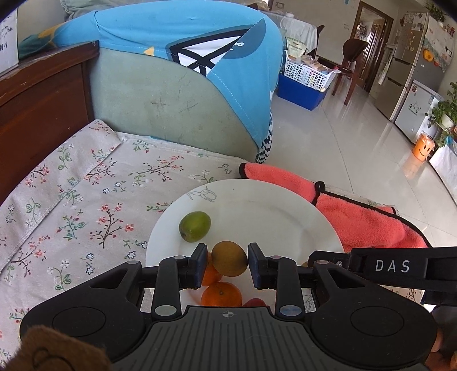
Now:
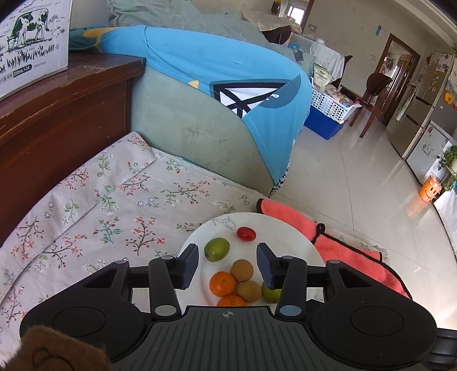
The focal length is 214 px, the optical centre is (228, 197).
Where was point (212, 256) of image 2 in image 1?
[189, 234]
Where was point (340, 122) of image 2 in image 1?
[321, 91]
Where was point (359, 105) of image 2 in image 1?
[338, 70]
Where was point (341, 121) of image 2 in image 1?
[323, 89]
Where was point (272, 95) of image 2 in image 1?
[235, 44]
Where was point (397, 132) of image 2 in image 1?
[381, 96]
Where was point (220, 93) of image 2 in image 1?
[179, 54]
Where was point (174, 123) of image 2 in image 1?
[136, 99]
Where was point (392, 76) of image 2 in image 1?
[367, 41]
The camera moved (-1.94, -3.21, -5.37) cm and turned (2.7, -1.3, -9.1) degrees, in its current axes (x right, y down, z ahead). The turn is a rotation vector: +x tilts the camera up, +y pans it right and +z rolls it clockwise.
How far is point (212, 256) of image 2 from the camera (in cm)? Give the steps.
Match in image 1: (189, 234)
Lens distortion: small
Corrected for the turn = (189, 234) rotated by (-2.7, 1.3, 9.1) degrees = (187, 238)
Parallax in x = 187 - 212 = -25 px
Pixels from centre = 187 - 228 = -41 px
Depth = (focal length × move right - pixels from centre × move ahead) / parallax = (214 × (-1.94) - (-41) × (-5.37)) / (-25) = (-415.16 - 220.17) / (-25) = -635.33 / (-25) = 25.4 cm
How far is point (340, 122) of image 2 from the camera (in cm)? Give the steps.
Match in image 1: (321, 91)
Lens distortion: too large to triangulate
Estimated depth ≈ 143.7 cm
